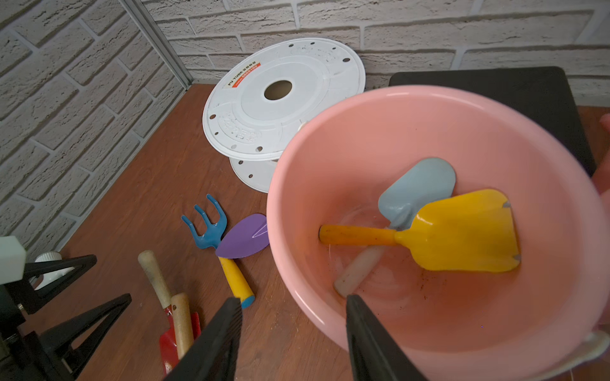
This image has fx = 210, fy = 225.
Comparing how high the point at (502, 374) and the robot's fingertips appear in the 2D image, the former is lower.
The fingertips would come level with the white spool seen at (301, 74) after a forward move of 386 mm.
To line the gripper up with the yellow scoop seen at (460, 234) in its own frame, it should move 149 mm right and 34 mm down.
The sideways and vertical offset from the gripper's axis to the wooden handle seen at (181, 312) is 170 mm left and 211 mm down.
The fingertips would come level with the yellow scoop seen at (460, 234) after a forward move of 93 mm.
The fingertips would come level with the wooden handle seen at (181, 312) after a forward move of 143 mm.
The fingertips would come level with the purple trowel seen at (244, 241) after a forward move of 224 mm.
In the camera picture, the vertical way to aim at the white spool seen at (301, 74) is up.
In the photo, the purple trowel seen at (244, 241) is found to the left of the gripper.
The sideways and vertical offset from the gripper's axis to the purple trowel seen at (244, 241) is 87 mm left and 151 mm down.
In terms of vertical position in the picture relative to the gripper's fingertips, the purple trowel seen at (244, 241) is further up.
